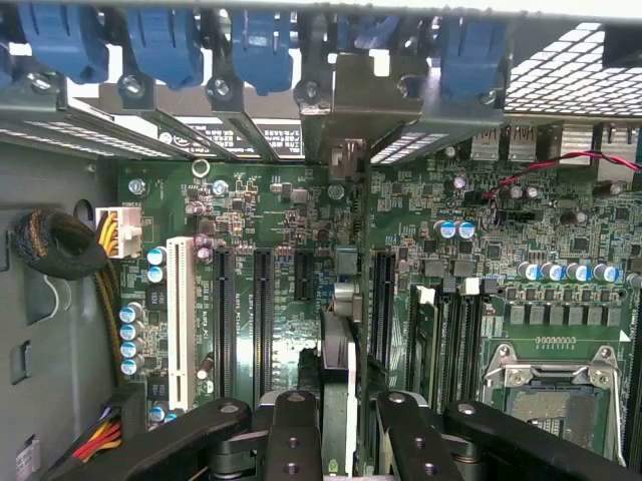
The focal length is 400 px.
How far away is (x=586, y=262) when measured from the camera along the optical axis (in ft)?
0.678

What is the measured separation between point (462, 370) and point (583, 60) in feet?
0.515

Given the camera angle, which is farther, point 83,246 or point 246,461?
point 83,246

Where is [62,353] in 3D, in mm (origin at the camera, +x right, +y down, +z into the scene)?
(-111, 47, 169)

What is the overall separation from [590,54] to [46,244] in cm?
17.7

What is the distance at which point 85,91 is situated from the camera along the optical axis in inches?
3.53

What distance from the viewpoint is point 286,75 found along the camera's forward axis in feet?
0.266

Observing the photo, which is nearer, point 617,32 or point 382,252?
point 617,32

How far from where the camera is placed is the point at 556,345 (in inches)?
8.28

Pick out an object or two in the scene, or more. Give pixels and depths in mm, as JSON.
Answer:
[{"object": "processor socket", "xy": [546, 385], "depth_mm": 211}, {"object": "gpu", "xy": [339, 351], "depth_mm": 134}, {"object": "green motherboard", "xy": [280, 209], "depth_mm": 201}]

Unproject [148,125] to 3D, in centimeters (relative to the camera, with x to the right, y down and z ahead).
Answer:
(-5.2, -3.7, 12.0)

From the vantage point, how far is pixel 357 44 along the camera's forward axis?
0.084 m

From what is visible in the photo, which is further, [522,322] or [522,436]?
[522,322]

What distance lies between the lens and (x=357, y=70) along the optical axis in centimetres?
8.7

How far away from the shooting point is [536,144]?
0.185 meters

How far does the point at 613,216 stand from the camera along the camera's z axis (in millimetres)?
205

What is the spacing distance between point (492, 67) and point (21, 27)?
0.318 feet

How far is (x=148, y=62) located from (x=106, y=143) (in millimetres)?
78
